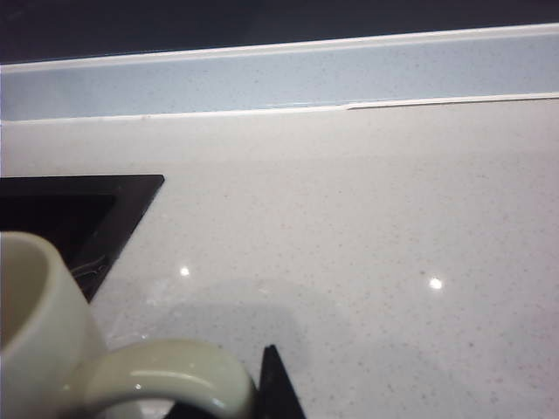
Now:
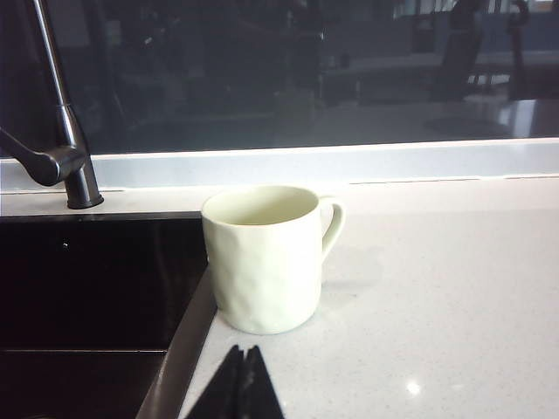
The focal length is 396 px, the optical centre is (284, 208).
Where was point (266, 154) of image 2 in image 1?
[204, 61]
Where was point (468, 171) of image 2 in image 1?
out of view
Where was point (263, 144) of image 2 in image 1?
[200, 40]
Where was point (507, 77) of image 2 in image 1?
out of view
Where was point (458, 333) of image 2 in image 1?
out of view
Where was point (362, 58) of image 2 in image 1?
out of view
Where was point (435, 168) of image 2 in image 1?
[506, 78]
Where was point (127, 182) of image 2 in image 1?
[3, 113]
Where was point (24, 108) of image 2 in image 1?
out of view
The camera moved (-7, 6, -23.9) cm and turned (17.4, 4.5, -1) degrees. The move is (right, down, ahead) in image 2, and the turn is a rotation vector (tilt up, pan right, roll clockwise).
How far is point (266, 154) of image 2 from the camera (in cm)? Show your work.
Same point in image 1: (204, 61)
Lens distortion: small
Corrected for the turn = (204, 61) rotated by (-17.4, -4.5, 1) degrees = (178, 185)
Disparity in x = 178 - 266 = -88 px
Pixels from centre = 178 - 284 = -106 px
Depth = (focal length * move right - pixels from centre * move ahead) / disparity = (396 * (-7) - (-106) * (-23.9)) / (-88) = (-2772 - 2533.4) / (-88) = -5305.4 / (-88) = 60.3 cm
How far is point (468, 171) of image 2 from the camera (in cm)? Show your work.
Same point in image 1: out of view, so can't triangulate
Depth ~ 59.4 cm
